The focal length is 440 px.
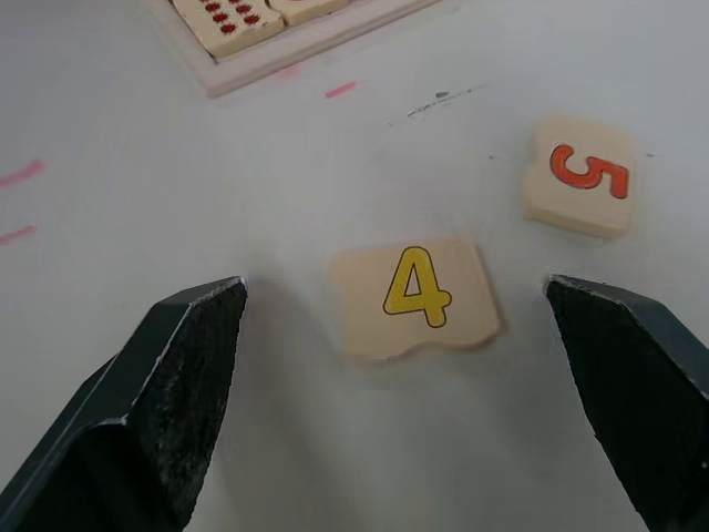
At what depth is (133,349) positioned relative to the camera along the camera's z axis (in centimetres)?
6.4

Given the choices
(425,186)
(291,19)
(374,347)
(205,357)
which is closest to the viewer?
(205,357)

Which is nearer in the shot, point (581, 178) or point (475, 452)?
point (475, 452)

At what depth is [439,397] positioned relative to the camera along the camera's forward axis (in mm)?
92

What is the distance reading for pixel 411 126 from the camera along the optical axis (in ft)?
0.420

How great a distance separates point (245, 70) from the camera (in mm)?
139

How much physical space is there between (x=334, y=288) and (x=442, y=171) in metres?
0.046

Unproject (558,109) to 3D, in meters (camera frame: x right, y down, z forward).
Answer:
(0.063, -0.046, 0.130)

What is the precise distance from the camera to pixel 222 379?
8.6 centimetres

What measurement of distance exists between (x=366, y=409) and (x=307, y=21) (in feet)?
0.427

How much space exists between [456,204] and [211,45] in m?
0.098

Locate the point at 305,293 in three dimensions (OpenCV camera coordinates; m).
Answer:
(-0.012, 0.008, 0.104)

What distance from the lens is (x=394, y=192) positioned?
11.7cm

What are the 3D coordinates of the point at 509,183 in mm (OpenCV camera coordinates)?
(43, -21, 118)

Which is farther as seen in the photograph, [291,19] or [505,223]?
[291,19]

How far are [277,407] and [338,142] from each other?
0.076 m

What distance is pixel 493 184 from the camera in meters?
0.118

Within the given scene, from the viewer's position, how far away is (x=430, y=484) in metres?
0.084

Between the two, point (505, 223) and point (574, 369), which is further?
point (505, 223)

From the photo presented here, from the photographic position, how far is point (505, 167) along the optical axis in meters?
0.120

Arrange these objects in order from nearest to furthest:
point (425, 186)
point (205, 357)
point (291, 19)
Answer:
point (205, 357) → point (425, 186) → point (291, 19)

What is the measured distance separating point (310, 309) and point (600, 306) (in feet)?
0.199
